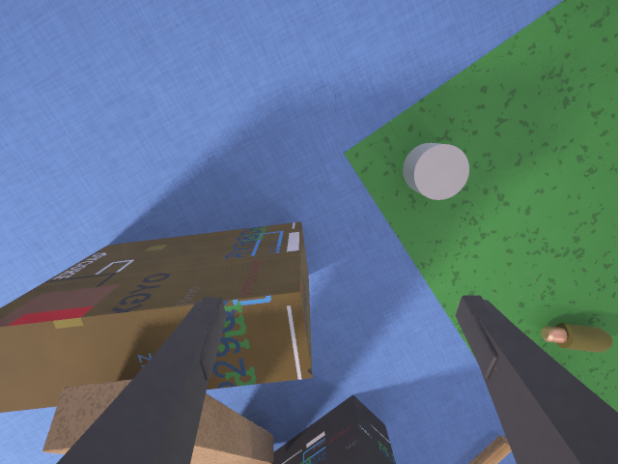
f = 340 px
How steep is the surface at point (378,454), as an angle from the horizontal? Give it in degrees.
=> 90
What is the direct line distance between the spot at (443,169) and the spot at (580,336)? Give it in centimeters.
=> 16.8
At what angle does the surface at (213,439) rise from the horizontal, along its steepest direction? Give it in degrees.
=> 90
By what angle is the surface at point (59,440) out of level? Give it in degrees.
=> 53
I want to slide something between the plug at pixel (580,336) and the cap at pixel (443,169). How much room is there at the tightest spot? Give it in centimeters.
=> 13.6
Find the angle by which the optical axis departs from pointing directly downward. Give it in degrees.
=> 17
